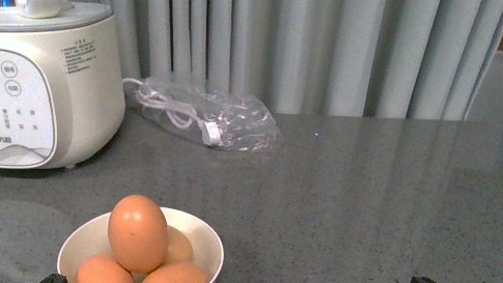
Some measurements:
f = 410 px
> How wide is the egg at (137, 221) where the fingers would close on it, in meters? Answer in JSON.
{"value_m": 0.04}
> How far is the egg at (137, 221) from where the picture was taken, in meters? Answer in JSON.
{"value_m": 0.28}
